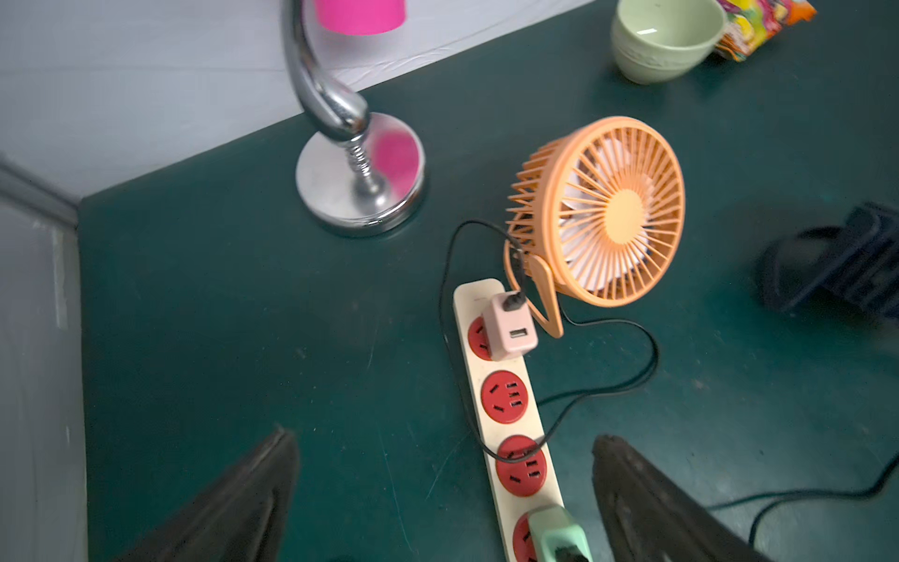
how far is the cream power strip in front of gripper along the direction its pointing approximately 2.9 inches
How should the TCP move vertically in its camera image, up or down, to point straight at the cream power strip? down
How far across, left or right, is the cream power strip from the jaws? 2.1 inches to the right
